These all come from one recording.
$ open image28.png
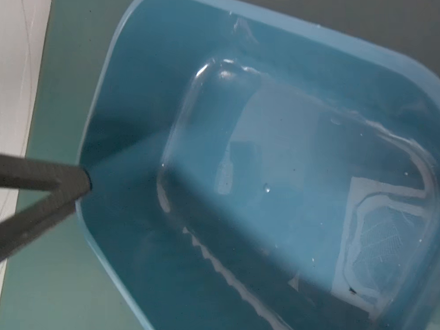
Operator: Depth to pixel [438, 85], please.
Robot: 8.6 centimetres.
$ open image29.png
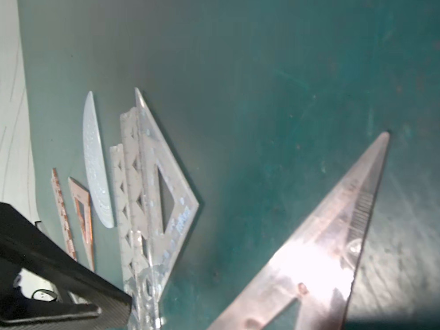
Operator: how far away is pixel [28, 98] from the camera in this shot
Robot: 61.2 centimetres.
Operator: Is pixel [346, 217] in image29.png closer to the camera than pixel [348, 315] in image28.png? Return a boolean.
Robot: True
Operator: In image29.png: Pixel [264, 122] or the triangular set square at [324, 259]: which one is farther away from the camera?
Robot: Pixel [264, 122].
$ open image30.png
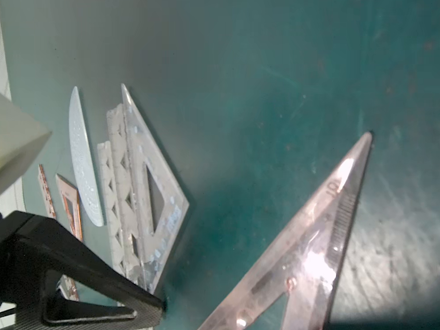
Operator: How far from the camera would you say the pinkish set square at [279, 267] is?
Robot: 10.2 centimetres.
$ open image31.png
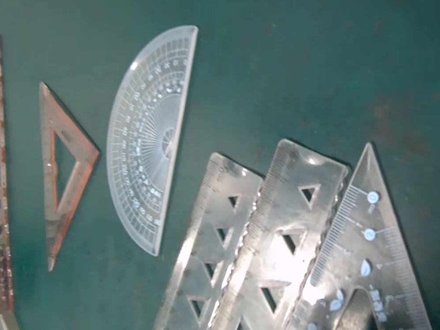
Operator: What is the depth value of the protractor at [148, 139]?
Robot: 17.9 centimetres.
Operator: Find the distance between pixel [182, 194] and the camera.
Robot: 15.7 centimetres.
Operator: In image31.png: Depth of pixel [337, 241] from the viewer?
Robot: 10.1 centimetres.
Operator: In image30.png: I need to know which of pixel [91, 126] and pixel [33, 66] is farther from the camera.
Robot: Pixel [33, 66].
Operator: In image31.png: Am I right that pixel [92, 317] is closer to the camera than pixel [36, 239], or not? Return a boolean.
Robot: True
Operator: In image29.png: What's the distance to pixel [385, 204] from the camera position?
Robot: 7.1 centimetres.
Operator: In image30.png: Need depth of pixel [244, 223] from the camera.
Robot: 11.7 centimetres.
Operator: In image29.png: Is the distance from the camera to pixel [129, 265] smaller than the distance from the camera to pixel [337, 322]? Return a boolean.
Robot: False
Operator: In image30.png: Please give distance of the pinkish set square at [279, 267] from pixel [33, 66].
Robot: 42.5 centimetres.
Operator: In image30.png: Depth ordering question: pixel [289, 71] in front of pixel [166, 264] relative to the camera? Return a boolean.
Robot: True
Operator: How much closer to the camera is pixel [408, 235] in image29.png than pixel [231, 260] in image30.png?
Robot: 6.0 centimetres.
